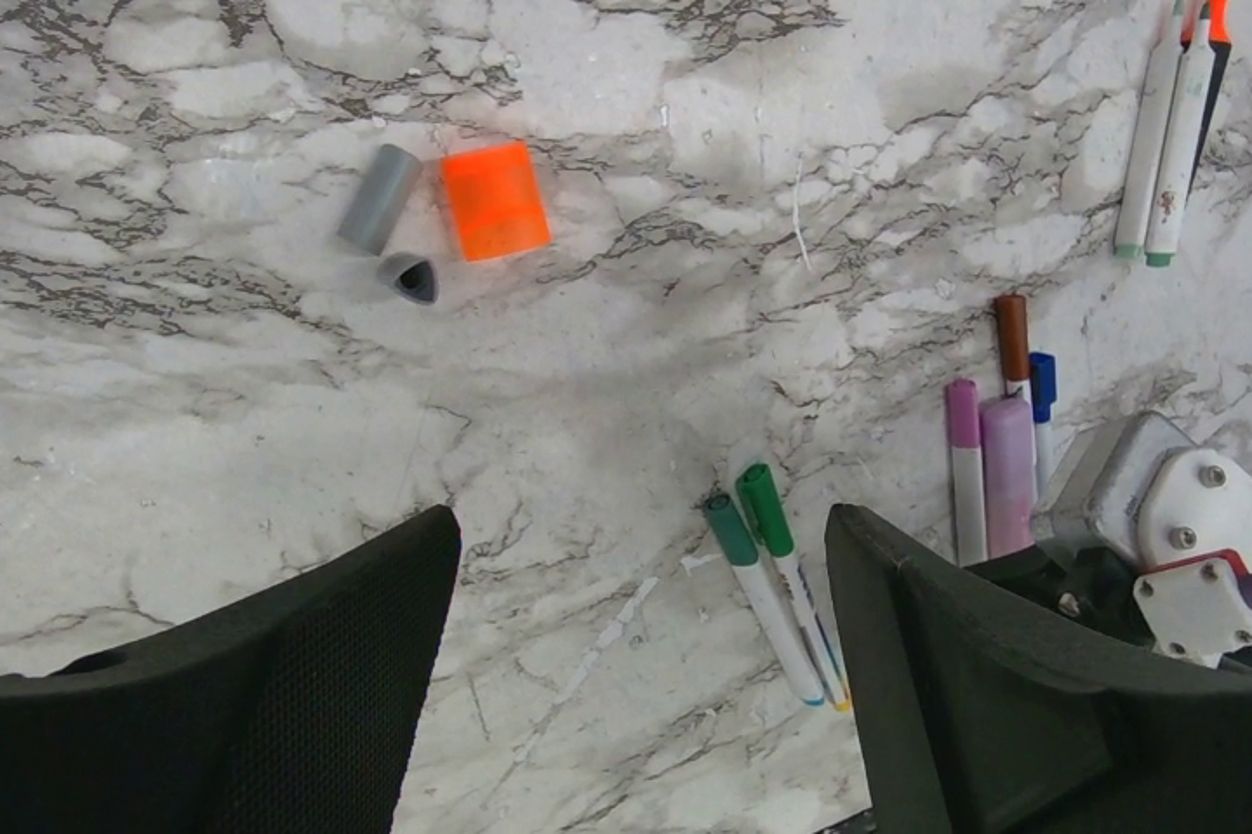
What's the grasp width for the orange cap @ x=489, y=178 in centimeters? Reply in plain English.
2.6 centimeters
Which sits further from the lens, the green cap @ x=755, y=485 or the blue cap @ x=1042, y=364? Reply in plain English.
That's the blue cap.
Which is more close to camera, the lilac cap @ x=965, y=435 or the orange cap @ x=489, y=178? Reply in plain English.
It looks like the orange cap is nearer.
